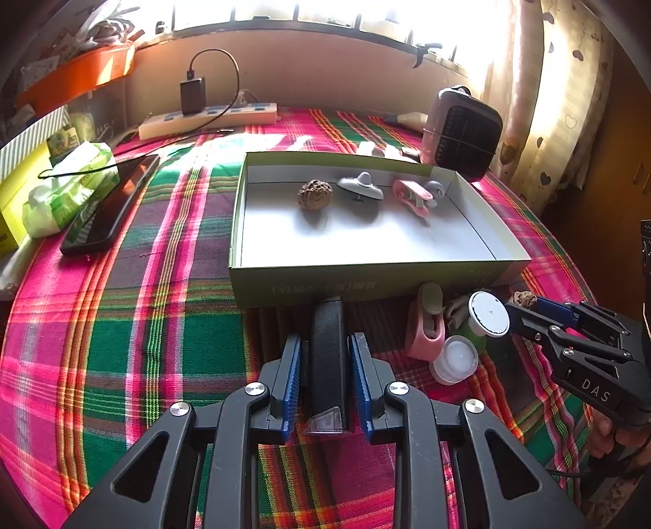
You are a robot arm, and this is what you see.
Which way would a fan aimed from the pink clip at the power strip push the air, left or right as seen by the camera?
a: left
b: right
a
A puck slides from the pink clip horizontally toward the left border of the image. Will it go over the image's central vertical line?
a: yes
b: no
a
Which way should a virtual pan shift the view, right or left, so that the power strip drifts toward the centre?
a: right
b: left
b
Flicking between left and right images of a stereo camera here, which would appear to jump less: the walnut or the power strip?
a: the walnut
b: the power strip
b
